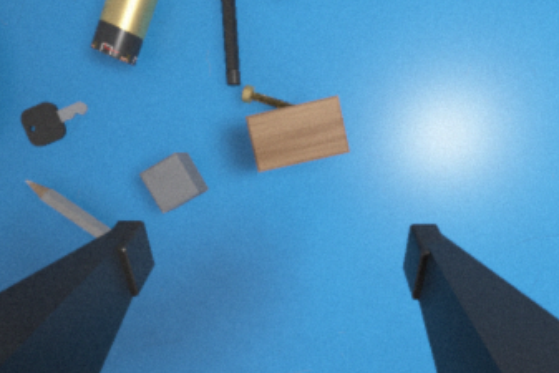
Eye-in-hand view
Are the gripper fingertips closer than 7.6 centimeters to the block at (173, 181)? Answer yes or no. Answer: no
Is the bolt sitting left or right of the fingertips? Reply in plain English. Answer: left
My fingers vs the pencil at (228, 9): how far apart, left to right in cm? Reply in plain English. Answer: Best guess: 4.1 centimeters left.
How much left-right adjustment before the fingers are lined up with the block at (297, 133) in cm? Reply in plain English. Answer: Probably 0.4 centimeters right.
